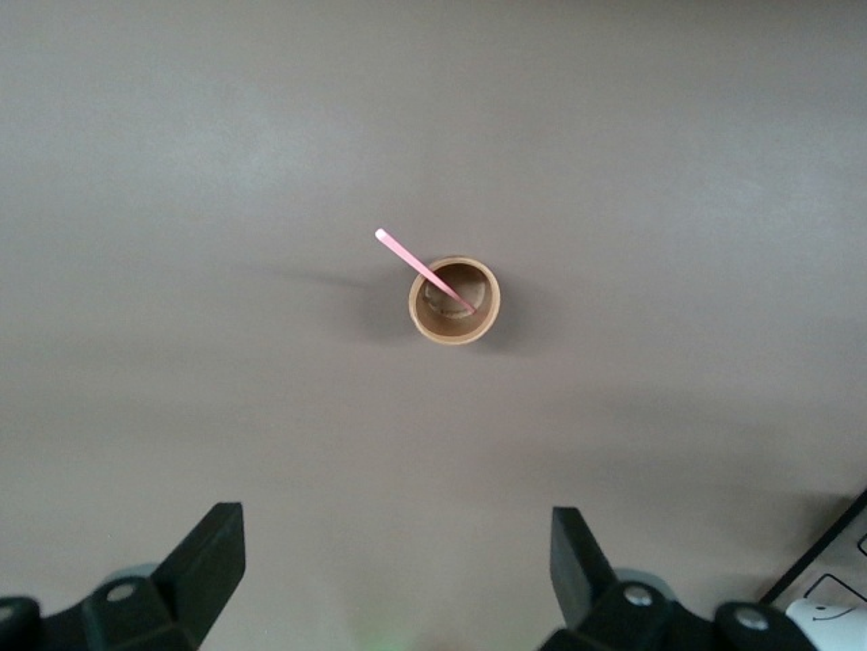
How far to go forward till I'm level with the tan wooden cup located at (457, 300)? Report lengths in centimetres. Return JSON.

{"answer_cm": 37.8}

What side-to-side motion aligns the claw with the tan wooden cup located at (457, 300)? Report lengths in centimetres. Return JSON. Positive means right.

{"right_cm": 3.5}

How far in front of the end effector tip, along its axis, is the chopstick located at (413, 262)? Report lengths in centimetres. Return JSON.

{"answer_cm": 27.6}

In the wrist camera's image, what's the vertical gap between the chopstick located at (413, 262) and the gripper's pointing direction? Report lengths in centimetres. Return JSON. Positive means down.

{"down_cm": -8.1}

Seen from my wrist camera, is the tan wooden cup located at (457, 300) above or below my line, and how far? Report lengths in centimetres. Return JSON. Use signs: + is down.

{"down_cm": -4.4}

